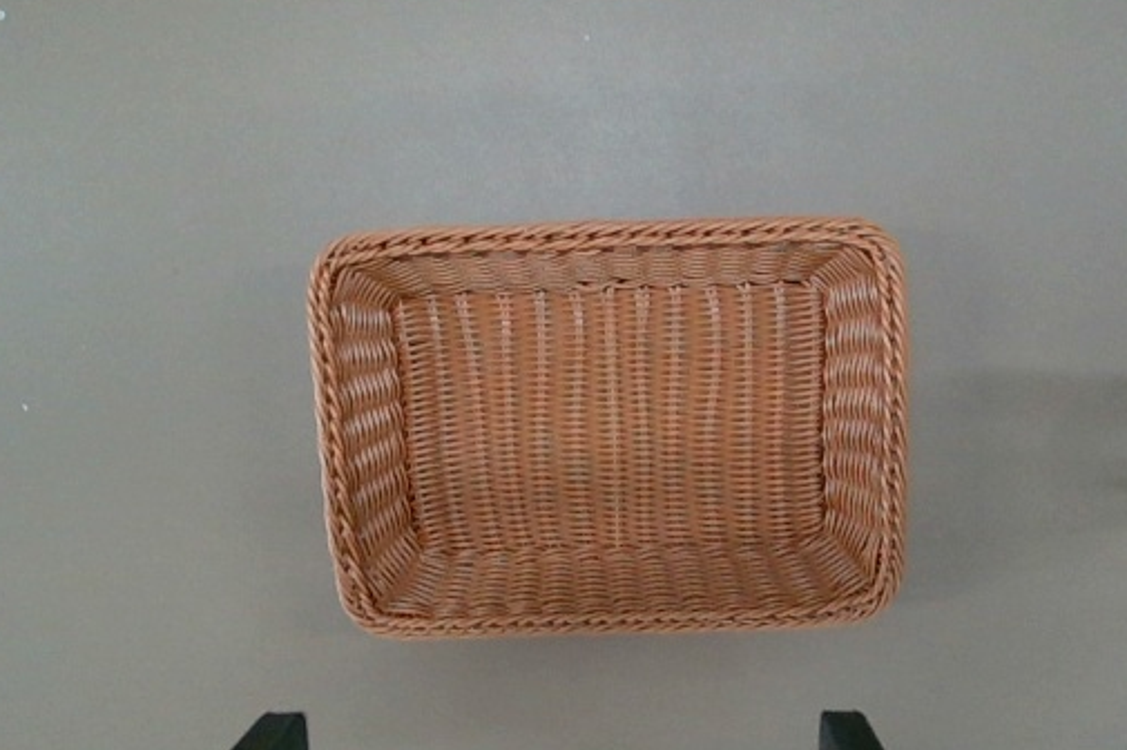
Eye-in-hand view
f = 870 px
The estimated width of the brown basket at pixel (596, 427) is 0.238 m.
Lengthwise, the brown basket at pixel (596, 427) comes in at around 0.338 m.
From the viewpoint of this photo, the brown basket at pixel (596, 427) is 0.564 m away.
